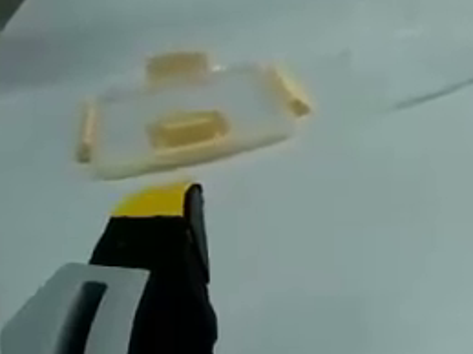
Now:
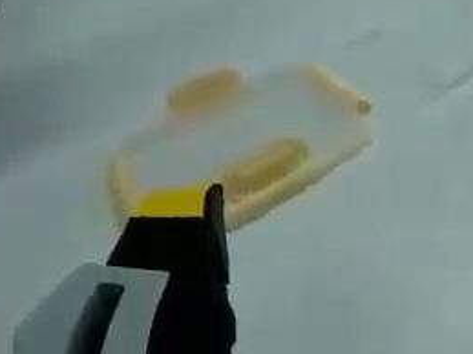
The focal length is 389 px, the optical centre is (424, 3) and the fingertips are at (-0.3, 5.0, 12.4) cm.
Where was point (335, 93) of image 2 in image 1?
[281, 91]
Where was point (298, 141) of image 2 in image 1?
[221, 115]
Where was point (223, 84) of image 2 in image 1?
[191, 64]
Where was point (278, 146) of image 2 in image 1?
[200, 113]
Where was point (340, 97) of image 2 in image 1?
[284, 95]
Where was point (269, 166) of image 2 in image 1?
[188, 127]
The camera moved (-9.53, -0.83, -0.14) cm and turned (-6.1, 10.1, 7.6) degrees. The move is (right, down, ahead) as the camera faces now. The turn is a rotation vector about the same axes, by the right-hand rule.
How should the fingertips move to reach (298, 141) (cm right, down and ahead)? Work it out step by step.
Match in image 1: (221, 115)
Lens distortion: too large to triangulate
Depth by eye ~ 21.3 cm
Right of the camera ~ -7.5 cm
Down from the camera ~ 8.2 cm
From the fingertips = (right, down, depth) - fingertips = (-7.5, 8.2, 21.3) - (-0.3, 5.0, 12.4) = (-7.2, 3.2, 8.9) cm
Would closing now pinch that exact spot? no
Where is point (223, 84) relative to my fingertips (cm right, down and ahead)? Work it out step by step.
Match in image 1: (191, 64)
Lens distortion: too large to triangulate
Depth by eye ~ 25.9 cm
Right of the camera ~ -15.0 cm
Down from the camera ~ 6.1 cm
From the fingertips = (right, down, depth) - fingertips = (-15.0, 6.1, 25.9) - (-0.3, 5.0, 12.4) = (-14.7, 1.1, 13.5) cm
Would closing now pinch that exact spot? no
